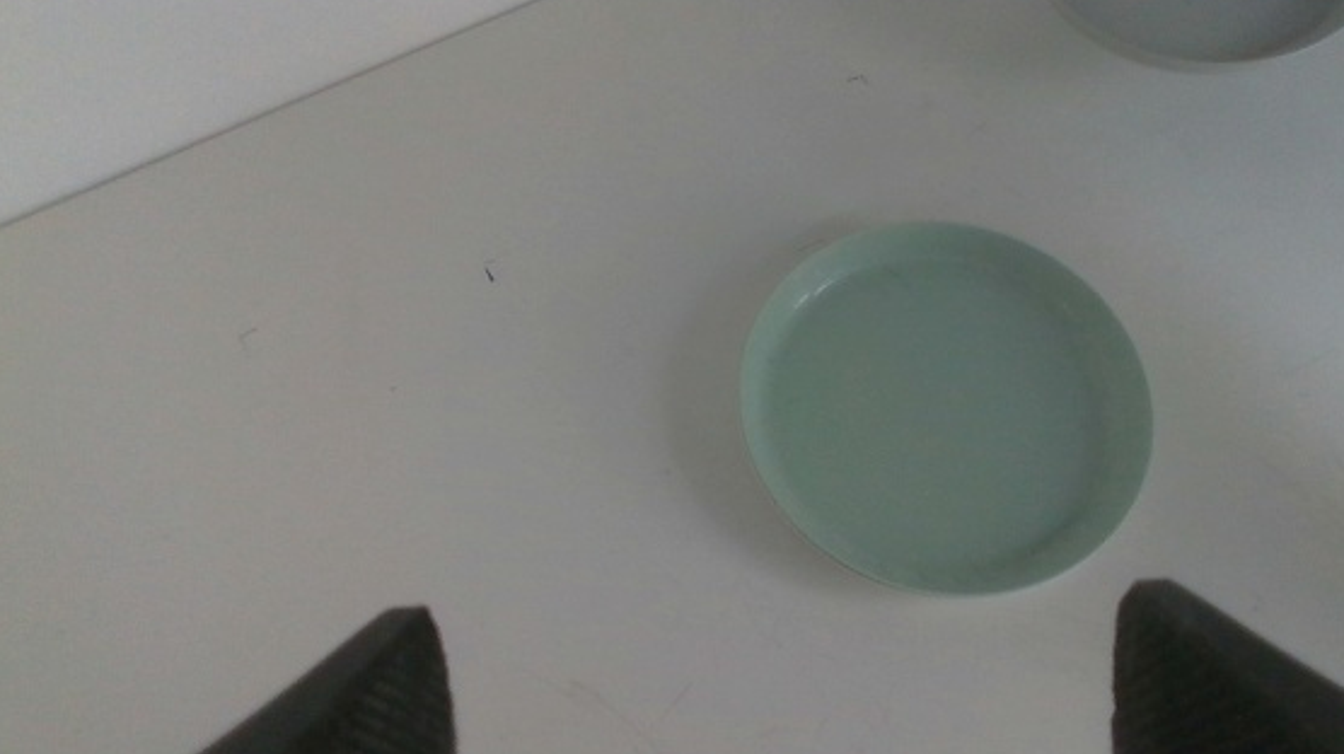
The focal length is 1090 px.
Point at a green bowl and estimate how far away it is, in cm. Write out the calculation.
Location: (943, 397)
Edge pixels: (743, 408), (1149, 408)
Size in pixels = 1149 − 743 = 406 px
Actual size ≈ 18.8 cm
Distance from the camera = focal length × actual size / size in pixels = 1090 × 18.8 / 406 = 50.5 cm
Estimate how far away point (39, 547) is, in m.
0.471
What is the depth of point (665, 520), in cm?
48.9
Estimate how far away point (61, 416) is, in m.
0.500
